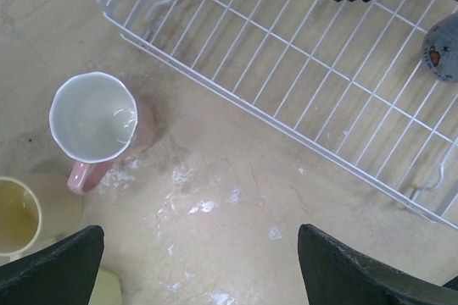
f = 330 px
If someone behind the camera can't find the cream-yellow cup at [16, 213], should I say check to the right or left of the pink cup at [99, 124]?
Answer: left
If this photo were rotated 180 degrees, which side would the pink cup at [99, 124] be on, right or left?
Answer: right
